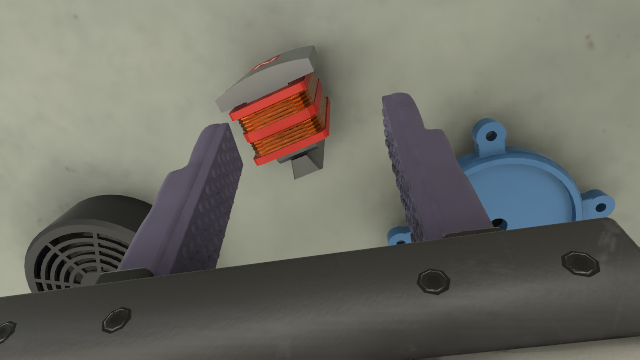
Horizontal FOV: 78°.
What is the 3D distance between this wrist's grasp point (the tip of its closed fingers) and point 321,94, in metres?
0.108

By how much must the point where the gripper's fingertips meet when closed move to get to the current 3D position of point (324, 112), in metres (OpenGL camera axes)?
(0.007, 0.021, -0.083)

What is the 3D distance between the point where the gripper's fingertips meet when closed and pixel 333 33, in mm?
133

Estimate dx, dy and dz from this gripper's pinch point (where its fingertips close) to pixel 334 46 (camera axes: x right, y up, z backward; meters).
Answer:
(0.014, 0.070, -0.111)

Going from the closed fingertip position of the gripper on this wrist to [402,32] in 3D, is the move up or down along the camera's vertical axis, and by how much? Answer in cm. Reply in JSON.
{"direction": "up", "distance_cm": 7.7}

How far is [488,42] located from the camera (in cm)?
25.9

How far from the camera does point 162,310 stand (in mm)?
64

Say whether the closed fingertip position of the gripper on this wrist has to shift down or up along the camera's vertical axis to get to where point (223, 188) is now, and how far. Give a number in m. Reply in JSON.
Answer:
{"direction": "down", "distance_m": 0.021}

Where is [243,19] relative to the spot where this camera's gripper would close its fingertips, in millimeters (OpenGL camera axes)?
(-45, 86, -106)

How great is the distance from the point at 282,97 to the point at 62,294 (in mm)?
143

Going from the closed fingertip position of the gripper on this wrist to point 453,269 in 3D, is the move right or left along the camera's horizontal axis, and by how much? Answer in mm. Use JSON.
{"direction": "right", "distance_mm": 24}

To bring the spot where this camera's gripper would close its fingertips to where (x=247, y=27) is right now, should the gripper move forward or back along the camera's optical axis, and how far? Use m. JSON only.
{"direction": "forward", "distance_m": 0.108}

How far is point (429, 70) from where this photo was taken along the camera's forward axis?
267mm

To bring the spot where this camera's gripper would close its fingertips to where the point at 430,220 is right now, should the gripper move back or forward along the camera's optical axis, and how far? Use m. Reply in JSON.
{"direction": "back", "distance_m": 0.064}

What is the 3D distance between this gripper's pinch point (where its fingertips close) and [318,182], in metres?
0.154

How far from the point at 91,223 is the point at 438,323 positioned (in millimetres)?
286

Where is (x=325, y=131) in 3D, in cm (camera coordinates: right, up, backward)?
(0.3, 2.5, -20.6)

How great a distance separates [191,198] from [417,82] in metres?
0.202

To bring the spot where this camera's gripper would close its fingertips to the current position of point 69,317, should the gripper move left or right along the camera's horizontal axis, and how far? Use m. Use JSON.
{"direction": "left", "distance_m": 0.038}

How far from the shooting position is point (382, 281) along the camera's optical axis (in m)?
0.061
